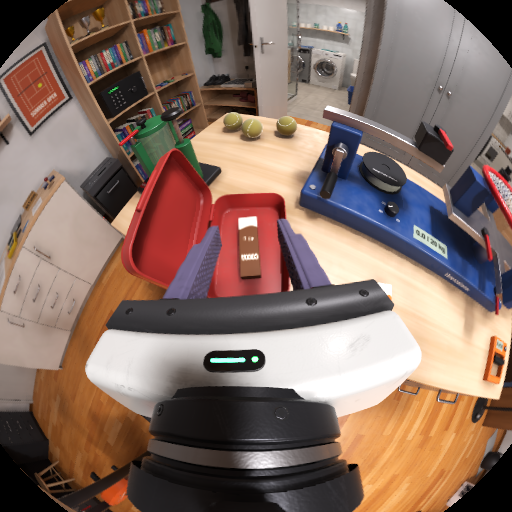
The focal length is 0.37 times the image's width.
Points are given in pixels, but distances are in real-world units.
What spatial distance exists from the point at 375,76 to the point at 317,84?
3.03 m

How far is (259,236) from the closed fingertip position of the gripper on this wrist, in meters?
0.16

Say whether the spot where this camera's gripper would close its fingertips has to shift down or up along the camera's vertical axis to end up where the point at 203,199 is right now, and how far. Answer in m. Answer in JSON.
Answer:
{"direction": "up", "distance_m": 0.088}

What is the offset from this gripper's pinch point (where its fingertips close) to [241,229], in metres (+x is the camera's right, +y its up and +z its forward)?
(-0.019, 0.024, 0.149)

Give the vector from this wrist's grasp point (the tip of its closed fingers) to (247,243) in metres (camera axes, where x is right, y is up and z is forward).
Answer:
(-0.007, -0.003, 0.136)

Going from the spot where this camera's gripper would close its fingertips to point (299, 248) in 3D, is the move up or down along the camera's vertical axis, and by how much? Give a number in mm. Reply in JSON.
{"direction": "down", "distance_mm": 20}

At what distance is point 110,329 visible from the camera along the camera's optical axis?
0.219 ft

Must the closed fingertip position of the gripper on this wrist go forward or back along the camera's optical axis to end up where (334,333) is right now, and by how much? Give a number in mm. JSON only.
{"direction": "back", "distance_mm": 150}

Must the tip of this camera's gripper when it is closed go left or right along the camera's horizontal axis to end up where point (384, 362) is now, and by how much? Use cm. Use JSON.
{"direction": "right", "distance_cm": 4.7}

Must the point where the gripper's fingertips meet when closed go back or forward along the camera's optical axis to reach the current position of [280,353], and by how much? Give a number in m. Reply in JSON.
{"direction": "back", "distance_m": 0.154}

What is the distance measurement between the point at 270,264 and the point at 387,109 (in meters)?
1.54

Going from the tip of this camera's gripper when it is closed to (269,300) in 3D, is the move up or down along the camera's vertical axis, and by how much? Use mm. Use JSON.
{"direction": "down", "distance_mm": 44}

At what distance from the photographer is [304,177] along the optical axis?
43.4 centimetres

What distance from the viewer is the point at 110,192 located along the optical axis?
44.73 inches

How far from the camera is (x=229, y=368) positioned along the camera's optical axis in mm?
49

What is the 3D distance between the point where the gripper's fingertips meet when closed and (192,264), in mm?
91

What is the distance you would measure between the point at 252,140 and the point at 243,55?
6.760 ft

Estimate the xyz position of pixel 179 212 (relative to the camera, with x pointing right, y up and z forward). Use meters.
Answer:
(-0.129, 0.073, 0.299)

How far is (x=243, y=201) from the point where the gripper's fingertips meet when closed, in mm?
196

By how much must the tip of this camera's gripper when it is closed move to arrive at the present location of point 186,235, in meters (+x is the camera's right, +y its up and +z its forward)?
(-0.112, 0.010, 0.107)
